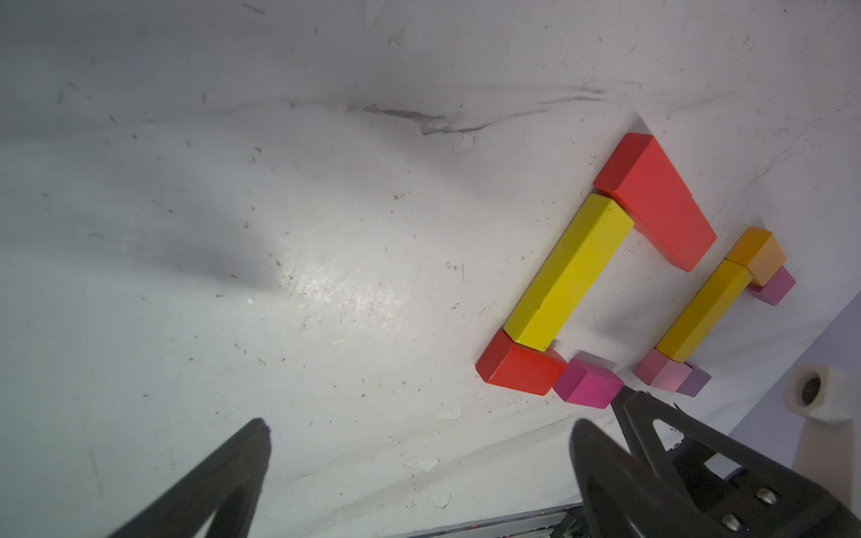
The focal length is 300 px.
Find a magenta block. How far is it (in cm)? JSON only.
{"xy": [590, 385], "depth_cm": 23.0}
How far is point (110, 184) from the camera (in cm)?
9.5
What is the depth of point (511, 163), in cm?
14.3
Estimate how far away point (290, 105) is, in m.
0.10
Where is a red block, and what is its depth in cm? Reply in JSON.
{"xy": [638, 178], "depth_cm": 15.6}
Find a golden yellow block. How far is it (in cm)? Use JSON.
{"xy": [758, 253], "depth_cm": 24.1}
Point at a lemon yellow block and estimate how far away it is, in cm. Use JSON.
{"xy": [599, 228], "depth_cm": 16.2}
